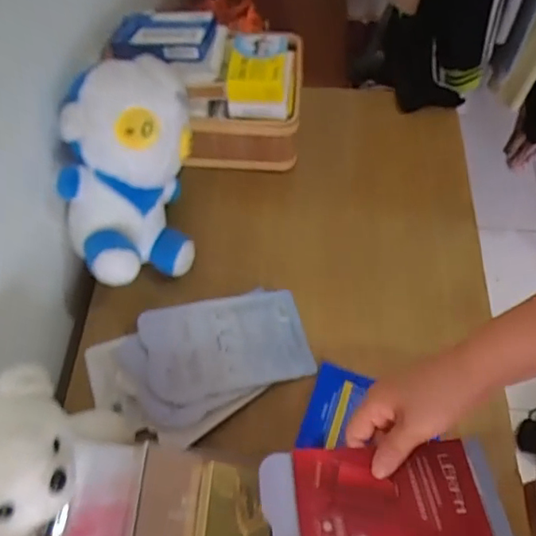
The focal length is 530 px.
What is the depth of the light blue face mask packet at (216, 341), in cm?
63.1
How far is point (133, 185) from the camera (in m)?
0.56
